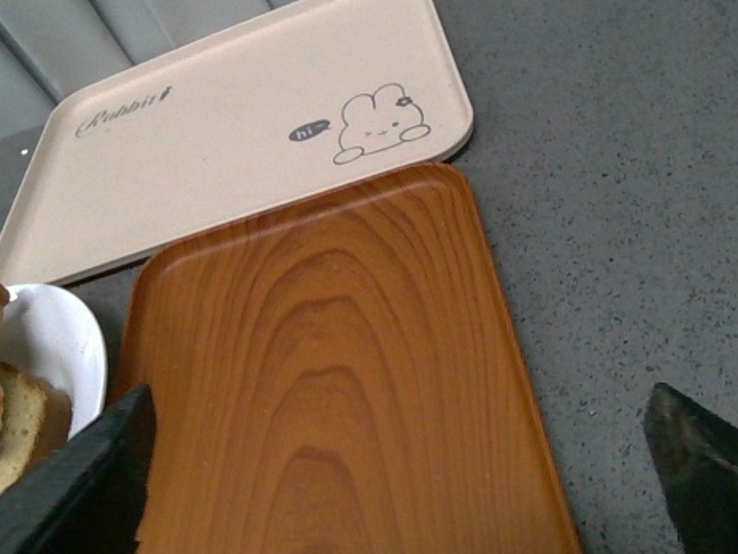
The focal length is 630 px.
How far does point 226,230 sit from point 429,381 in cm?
17.6

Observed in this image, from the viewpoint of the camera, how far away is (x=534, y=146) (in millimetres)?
378

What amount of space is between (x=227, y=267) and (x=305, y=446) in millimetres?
140

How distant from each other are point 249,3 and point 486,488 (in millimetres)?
470

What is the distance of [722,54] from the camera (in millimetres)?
376

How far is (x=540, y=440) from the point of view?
26.5 cm

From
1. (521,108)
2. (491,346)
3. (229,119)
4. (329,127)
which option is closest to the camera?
(491,346)

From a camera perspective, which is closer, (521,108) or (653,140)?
(653,140)

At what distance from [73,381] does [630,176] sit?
0.330 m

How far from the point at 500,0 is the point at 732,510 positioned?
469 millimetres

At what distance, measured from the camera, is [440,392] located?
11.62 inches

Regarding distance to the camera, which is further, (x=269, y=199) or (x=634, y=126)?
(x=269, y=199)

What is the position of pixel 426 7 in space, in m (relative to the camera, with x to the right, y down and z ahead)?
(0.046, -0.217, 0.501)

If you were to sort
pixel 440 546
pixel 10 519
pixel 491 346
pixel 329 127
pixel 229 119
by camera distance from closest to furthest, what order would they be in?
pixel 10 519, pixel 440 546, pixel 491 346, pixel 329 127, pixel 229 119

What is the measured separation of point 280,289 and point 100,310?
5.36 inches

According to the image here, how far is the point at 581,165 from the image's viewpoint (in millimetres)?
357

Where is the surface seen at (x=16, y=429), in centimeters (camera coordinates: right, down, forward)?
(-18.9, 8.2, 33.1)

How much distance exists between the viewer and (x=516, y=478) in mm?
262

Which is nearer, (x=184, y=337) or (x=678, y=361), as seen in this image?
(x=678, y=361)

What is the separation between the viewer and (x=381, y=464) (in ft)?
0.930

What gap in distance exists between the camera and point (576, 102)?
15.33 inches

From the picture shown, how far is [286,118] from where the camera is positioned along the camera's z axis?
18.71 inches

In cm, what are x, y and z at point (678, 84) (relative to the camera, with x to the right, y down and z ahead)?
(18.0, -11.2, 37.2)
